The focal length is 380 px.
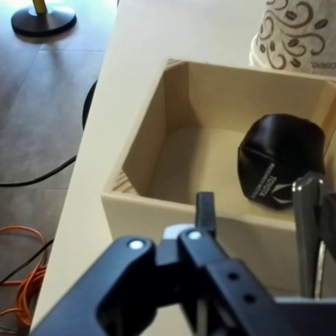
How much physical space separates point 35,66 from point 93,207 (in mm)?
1763

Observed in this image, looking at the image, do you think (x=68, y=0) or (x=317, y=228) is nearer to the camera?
(x=317, y=228)

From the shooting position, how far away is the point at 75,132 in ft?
5.05

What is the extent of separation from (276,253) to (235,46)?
0.27m

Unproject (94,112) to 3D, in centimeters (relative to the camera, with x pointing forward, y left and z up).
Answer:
(32.5, 6.1, 4.7)

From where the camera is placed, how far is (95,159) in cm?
28.6

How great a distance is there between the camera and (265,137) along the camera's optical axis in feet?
0.72

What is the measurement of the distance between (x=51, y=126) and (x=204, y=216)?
4.976ft

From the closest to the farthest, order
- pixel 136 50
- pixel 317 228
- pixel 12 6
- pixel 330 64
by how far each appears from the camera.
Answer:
pixel 317 228 → pixel 330 64 → pixel 136 50 → pixel 12 6

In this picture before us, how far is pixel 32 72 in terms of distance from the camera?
71.42 inches

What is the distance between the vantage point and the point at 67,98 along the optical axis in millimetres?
1679

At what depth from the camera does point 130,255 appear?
112 millimetres

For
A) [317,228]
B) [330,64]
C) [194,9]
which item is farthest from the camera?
[194,9]

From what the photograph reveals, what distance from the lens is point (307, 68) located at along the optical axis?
0.25 meters

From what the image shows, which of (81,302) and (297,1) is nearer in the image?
(81,302)

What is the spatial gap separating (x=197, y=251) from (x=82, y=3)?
242.5 centimetres

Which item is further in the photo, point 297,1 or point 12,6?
point 12,6

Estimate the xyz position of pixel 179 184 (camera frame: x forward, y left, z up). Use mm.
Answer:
(258, -8, -11)

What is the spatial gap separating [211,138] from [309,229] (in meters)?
0.14

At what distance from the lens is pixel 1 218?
4.212 ft

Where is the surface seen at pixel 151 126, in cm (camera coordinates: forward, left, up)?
(23.8, 1.0, 2.6)

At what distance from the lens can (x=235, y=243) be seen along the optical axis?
7.09 inches

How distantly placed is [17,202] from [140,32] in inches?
41.72
